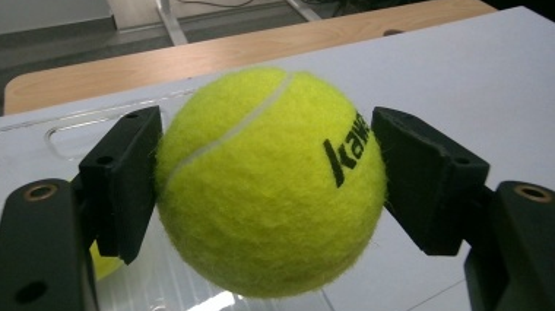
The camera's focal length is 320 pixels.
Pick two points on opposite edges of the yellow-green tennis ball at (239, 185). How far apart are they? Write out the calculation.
True span ≈ 6.8 cm
Edge pixels: (158, 196), (384, 167)
Span in pixels = √((384 - 158)² + (196 - 167)²) = 228 px
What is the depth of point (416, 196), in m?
0.088
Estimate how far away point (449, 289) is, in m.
0.231
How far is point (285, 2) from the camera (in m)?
2.011
